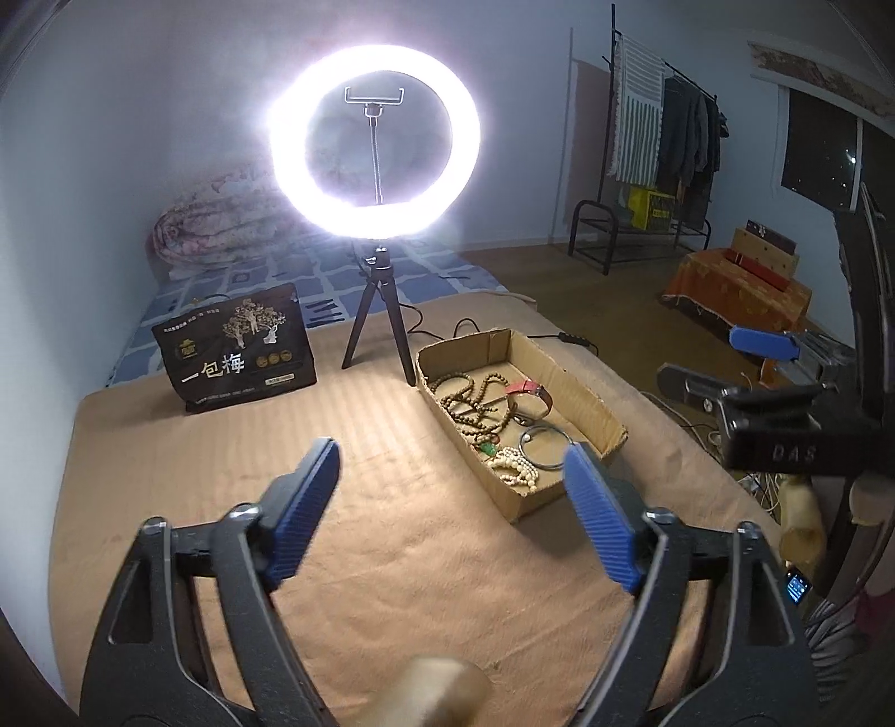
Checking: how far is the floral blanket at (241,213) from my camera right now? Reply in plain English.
Depth: 90.8 cm.
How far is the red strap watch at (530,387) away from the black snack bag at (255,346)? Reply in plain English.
It's about 38.7 cm.
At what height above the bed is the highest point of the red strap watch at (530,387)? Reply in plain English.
It reaches 6.3 cm.
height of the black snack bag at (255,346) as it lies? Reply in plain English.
It stands 14.0 cm high.
